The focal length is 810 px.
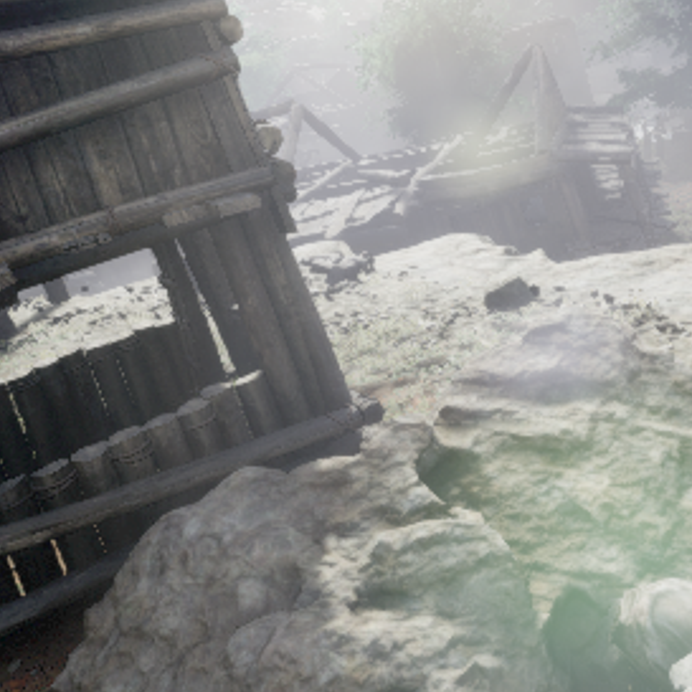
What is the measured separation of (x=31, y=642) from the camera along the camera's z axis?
7361 millimetres

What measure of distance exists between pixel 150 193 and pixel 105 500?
2.53 metres

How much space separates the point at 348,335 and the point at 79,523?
17.3ft

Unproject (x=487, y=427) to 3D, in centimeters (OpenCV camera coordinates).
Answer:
(107, 57, 597)

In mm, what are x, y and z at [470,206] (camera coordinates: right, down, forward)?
(4019, -4504, 25303)

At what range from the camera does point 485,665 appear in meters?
4.69

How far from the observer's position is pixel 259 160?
7411mm

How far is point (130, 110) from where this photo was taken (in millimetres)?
7074

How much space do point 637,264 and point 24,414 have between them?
810 cm

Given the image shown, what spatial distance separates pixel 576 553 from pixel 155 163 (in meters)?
4.68

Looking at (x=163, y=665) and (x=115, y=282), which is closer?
(x=163, y=665)

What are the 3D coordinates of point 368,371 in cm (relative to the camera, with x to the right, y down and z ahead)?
(36, 26, 1039)

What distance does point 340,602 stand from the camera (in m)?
5.35

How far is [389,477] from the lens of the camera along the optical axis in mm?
5914

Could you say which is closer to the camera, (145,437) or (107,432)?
(145,437)

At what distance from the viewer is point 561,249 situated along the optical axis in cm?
2480

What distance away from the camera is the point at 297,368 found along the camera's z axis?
8216mm

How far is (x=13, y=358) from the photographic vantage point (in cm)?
1591

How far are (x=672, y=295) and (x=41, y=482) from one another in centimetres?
725

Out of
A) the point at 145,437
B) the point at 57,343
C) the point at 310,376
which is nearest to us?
the point at 145,437

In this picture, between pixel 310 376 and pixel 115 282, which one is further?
pixel 115 282

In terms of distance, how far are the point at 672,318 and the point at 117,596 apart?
6576 mm

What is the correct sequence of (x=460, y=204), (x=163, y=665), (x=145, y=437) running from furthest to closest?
(x=460, y=204) > (x=145, y=437) > (x=163, y=665)
